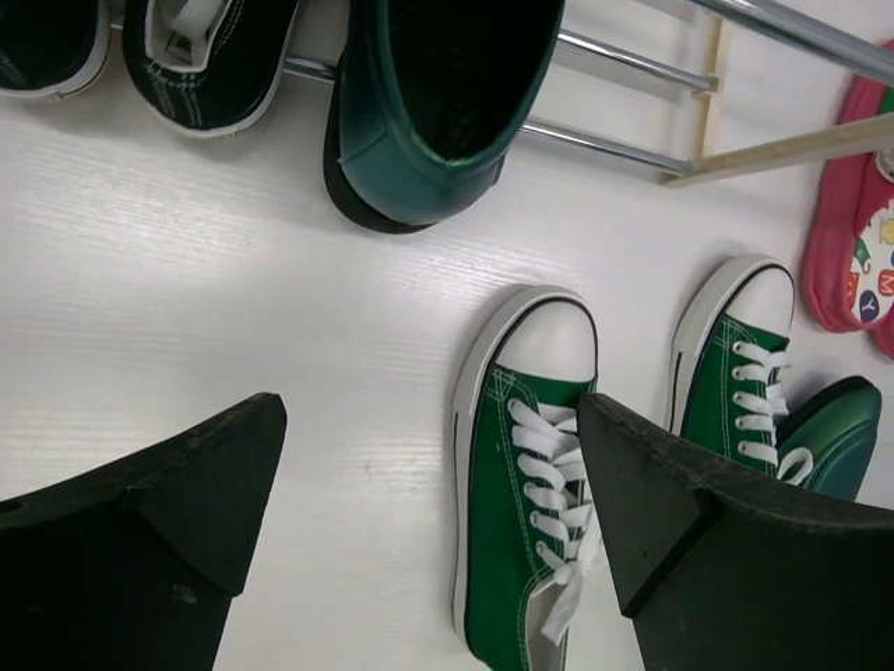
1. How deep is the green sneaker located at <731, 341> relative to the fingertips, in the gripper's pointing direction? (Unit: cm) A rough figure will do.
17cm
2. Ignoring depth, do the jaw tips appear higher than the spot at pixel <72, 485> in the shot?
Yes
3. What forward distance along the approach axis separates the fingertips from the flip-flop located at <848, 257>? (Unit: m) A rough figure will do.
0.24m
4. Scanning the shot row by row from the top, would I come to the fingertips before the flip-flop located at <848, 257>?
No
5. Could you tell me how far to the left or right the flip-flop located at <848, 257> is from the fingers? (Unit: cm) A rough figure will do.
32cm right
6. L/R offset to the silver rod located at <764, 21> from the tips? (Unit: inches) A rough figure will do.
5in right
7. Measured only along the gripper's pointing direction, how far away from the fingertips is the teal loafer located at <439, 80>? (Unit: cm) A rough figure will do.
19cm
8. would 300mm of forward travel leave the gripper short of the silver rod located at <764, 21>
No
